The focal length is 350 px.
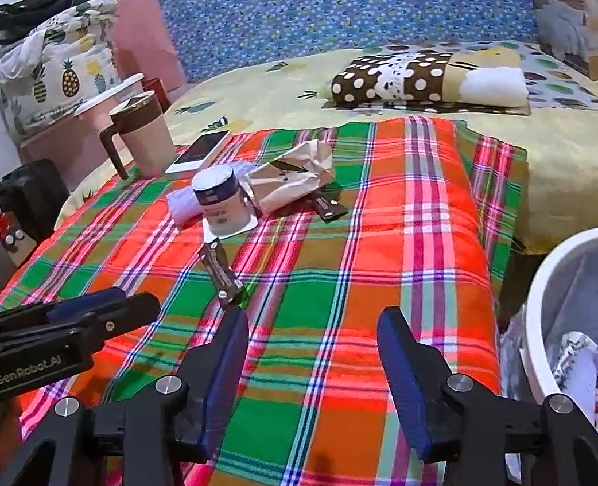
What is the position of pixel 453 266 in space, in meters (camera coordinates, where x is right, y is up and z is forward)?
(0.122, -0.019, 0.262)

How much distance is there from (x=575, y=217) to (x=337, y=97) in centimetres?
61.0

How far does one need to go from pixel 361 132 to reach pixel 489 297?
307 millimetres

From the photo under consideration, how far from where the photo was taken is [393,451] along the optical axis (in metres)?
0.170

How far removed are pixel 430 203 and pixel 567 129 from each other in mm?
506

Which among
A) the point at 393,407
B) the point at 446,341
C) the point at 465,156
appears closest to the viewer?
the point at 393,407

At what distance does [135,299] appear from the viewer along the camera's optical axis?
185 millimetres

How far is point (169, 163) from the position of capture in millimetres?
568

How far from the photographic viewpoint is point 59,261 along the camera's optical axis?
0.417 m

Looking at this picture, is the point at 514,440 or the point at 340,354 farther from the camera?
the point at 340,354

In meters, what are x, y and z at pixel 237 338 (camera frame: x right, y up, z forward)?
(-0.019, -0.029, 0.103)

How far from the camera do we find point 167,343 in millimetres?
272

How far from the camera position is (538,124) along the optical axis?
1.901 feet

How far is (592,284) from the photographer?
26.1 centimetres

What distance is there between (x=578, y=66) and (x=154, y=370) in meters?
1.387

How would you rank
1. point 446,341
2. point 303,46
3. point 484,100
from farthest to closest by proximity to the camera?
1. point 303,46
2. point 484,100
3. point 446,341

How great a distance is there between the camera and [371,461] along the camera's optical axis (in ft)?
0.553

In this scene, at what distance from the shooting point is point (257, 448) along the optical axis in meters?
0.187

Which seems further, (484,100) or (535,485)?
(484,100)

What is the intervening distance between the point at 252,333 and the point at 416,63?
730 mm

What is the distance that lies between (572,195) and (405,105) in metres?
0.434

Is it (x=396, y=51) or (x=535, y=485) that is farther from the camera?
(x=396, y=51)

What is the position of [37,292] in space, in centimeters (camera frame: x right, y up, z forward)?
(-35.0, -7.0, 37.5)
